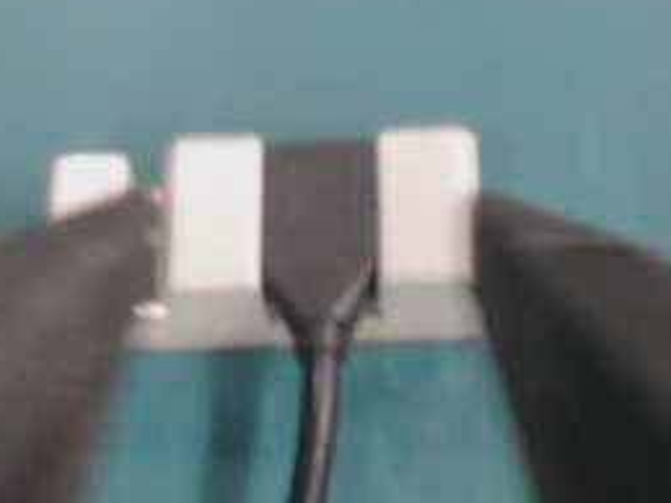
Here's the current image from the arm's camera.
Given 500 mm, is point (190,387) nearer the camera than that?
Yes.
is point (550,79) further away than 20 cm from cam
Yes.
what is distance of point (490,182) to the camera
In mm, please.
263 mm.
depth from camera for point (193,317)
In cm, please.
24.1 cm.
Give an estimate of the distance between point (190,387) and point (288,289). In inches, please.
1.2 in.
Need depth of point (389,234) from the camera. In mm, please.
232 mm.
